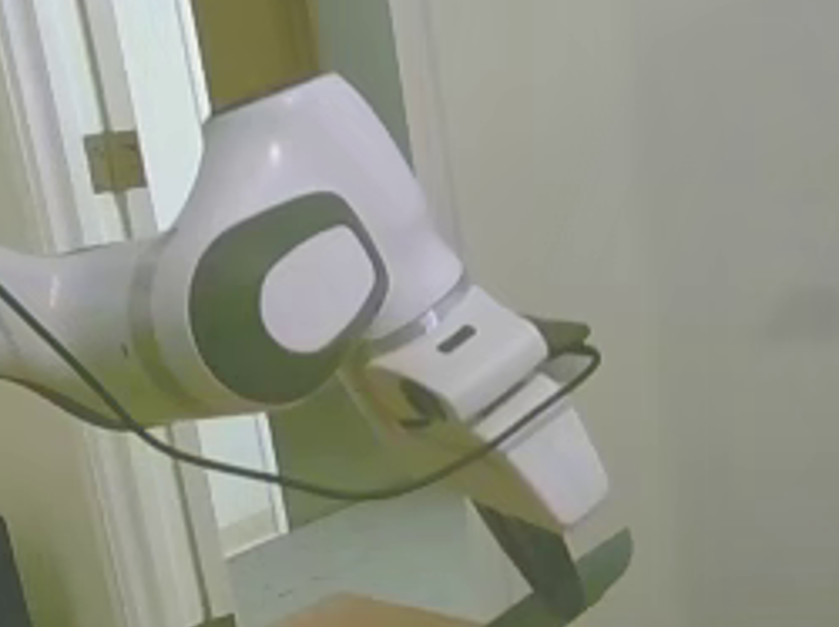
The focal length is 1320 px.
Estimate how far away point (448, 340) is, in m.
0.666
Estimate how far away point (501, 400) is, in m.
0.655
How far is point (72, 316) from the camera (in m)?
0.638
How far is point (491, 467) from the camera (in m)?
0.690
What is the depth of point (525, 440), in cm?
64.8
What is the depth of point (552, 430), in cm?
65.3
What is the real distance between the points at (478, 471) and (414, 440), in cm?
7.0
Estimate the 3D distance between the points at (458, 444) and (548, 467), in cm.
8.1
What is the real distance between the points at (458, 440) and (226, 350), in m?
0.170
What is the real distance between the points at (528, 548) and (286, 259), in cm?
24.2
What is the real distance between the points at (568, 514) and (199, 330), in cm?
20.4
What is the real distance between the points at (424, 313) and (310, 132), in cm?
10.6
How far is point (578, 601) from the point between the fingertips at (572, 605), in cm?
1.0
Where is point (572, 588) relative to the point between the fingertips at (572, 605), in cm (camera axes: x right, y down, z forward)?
0.0, -1.2, -1.5
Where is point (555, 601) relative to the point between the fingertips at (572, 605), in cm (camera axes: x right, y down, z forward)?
-1.0, -0.4, -2.0
